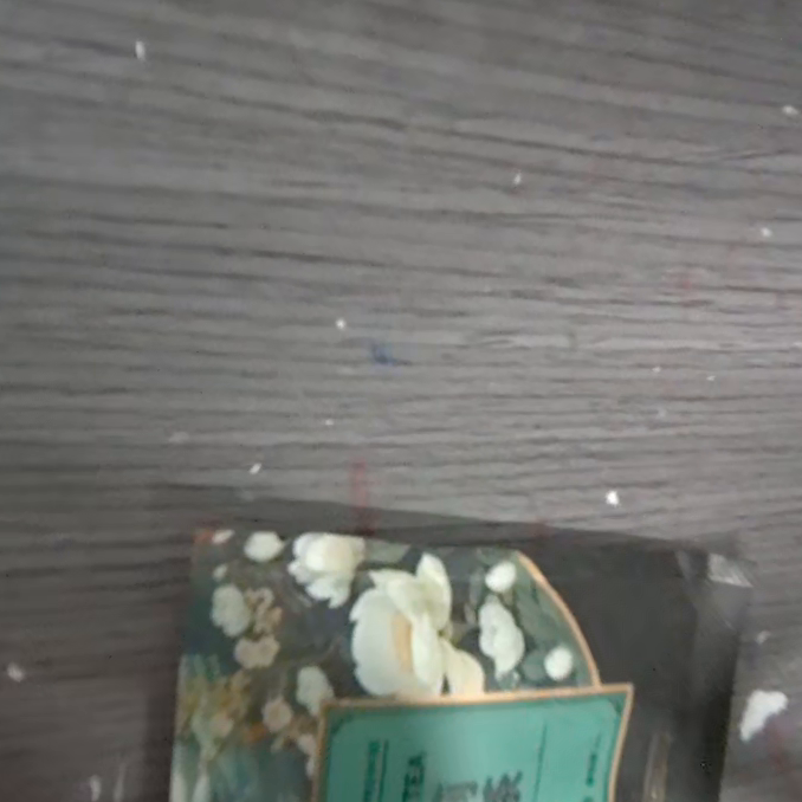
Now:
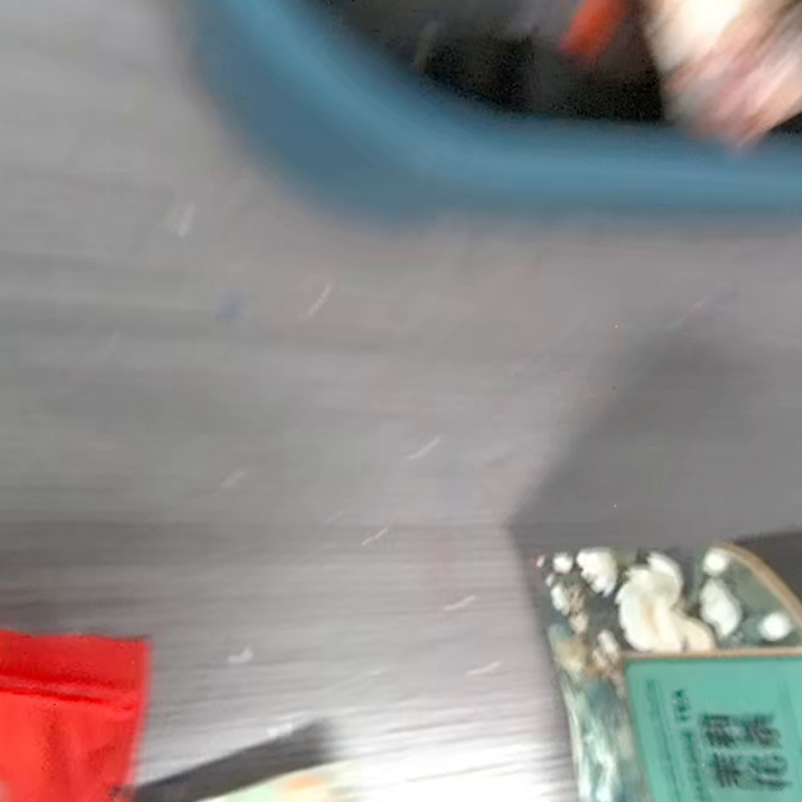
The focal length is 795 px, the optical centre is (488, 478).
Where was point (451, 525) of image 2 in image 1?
[393, 444]
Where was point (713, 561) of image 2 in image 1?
moved
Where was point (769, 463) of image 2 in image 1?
out of view
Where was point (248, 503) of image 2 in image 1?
[20, 409]
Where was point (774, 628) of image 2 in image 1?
moved
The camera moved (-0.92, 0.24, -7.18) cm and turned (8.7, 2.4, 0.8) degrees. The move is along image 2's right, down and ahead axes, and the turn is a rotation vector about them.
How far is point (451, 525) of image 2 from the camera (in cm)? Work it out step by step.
In image 1: (393, 444)
Lens distortion: small
Corrected for the turn = (393, 444) rotated by (-8.7, -2.4, -0.8) degrees = (359, 567)
Disparity in x = 359 - 451 = -92 px
Pixels from centre = 359 - 488 = -129 px
Depth = (focal length * move right - pixels from centre * move ahead) / disparity = (795 * (-0.92) - (-129) * (-7.18)) / (-92) = (-731.4 - 926.22) / (-92) = -1657.62 / (-92) = 18.0 cm
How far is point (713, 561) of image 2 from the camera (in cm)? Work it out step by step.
In image 1: it moved, so can't triangulate
Depth ~ 14.0 cm
